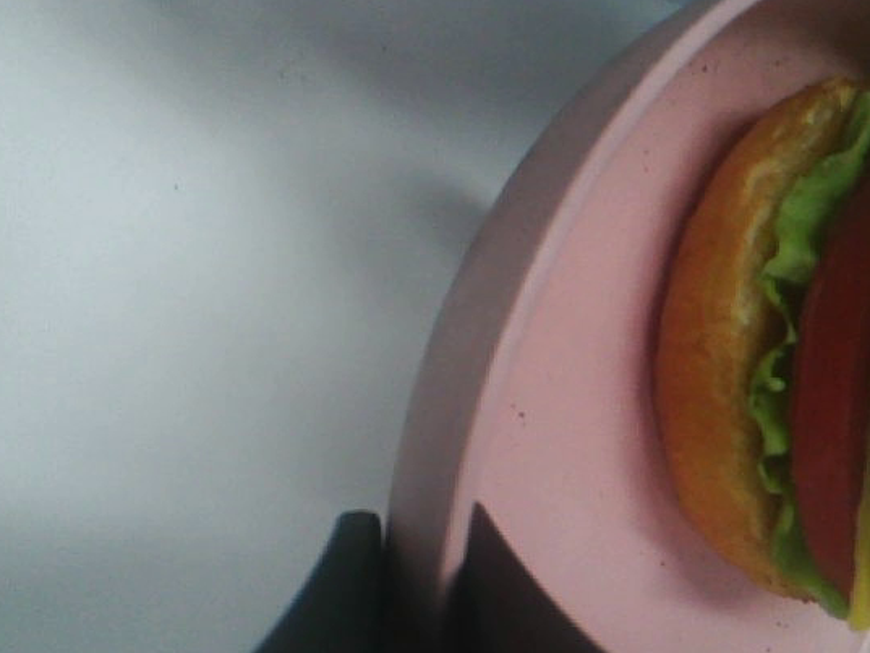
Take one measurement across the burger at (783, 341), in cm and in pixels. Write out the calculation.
Real size ≈ 8.9 cm
Edge pixels: (783, 101), (783, 593)
Size in pixels = 593 − 101 = 492 px
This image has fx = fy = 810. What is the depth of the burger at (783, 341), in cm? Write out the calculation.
Depth = focal length × real size ÷ size in pixels = 810 × 8.9 ÷ 492 = 14.7 cm
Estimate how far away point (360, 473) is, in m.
0.266
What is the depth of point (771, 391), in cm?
14.1
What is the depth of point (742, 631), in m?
0.166
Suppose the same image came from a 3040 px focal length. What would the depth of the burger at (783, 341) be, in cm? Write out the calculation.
Depth = focal length × real size ÷ size in pixels = 3040 × 8.9 ÷ 492 = 55.0 cm
